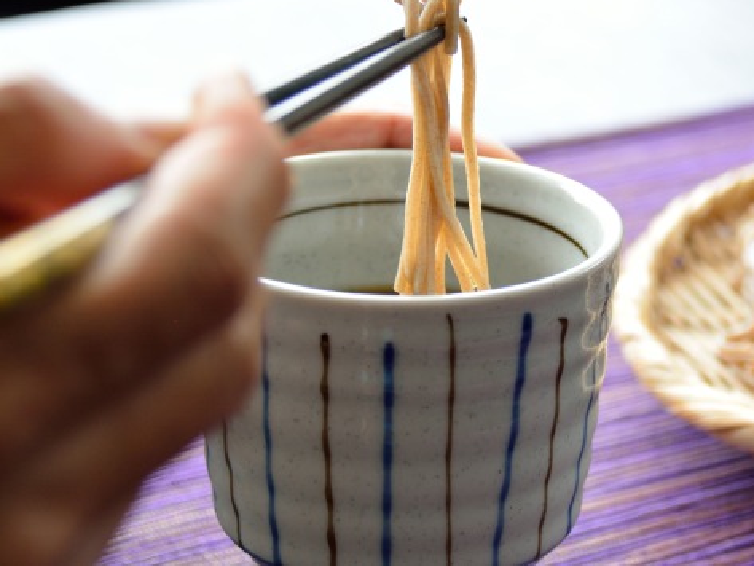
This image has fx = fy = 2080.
1. What distance is the cup rim from the camera at?
Its depth is about 42.5 cm.
2. How much more distant than pixel (53,238) is pixel (544,198)?
About 15.0 cm.
3. Range to pixel (439,192)?
Its depth is about 47.3 cm.
4. What's the range from the camera to pixel (223,241)?
The depth is 34.3 cm.
5. For the log: distance between the cup rim at (480,295) and pixel (439,192)?
~5.4 cm
